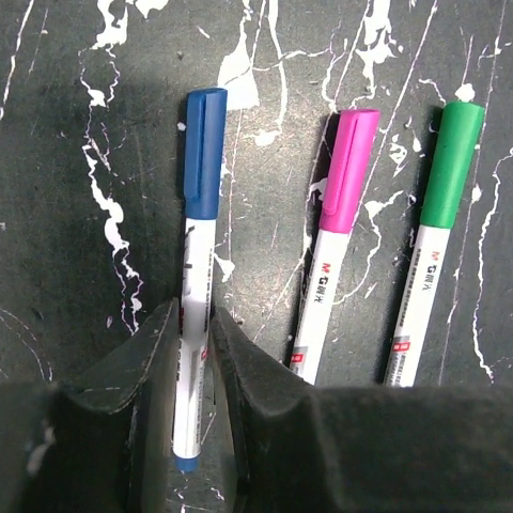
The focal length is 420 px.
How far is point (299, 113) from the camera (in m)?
0.14
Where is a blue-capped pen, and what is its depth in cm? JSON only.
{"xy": [207, 102], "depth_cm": 12.5}
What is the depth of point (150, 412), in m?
0.08
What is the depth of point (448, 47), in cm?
13.9
